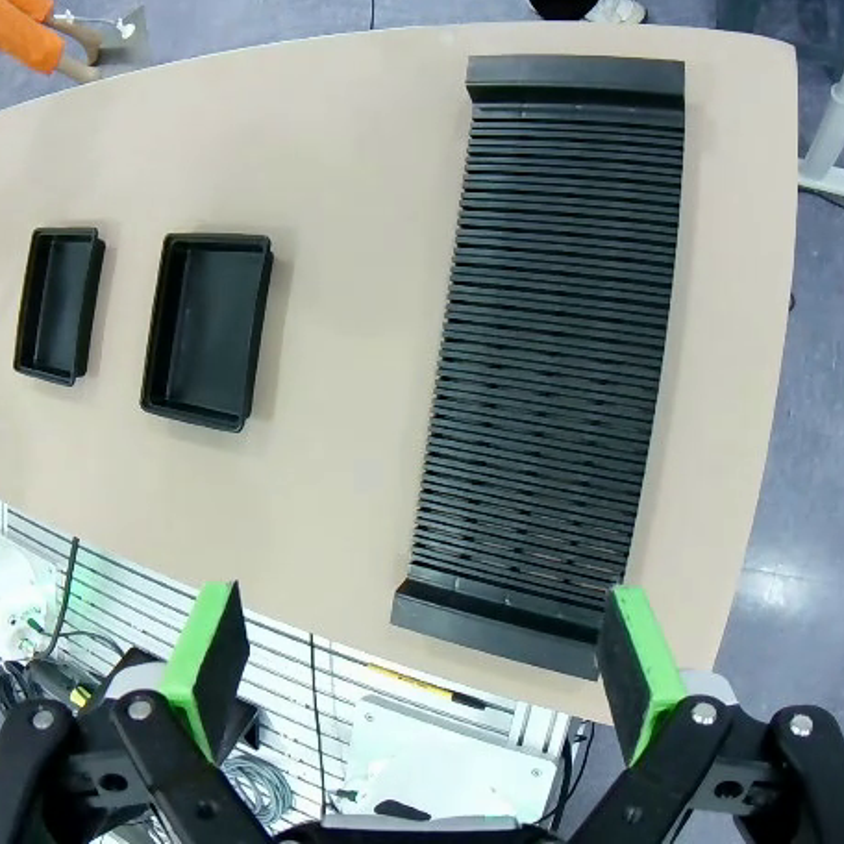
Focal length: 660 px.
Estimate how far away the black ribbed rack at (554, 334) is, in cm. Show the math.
Real size ≈ 17.6 cm
Opposite edges: (443, 343), (659, 374)
Size in the image = √((659 − 443)² + (374 − 343)²) = 218 px
Depth = focal length × real size / size in the image = 660 × 17.6 / 218 = 53.3 cm
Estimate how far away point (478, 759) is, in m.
0.680
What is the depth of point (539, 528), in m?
0.513
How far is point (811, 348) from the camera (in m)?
1.194
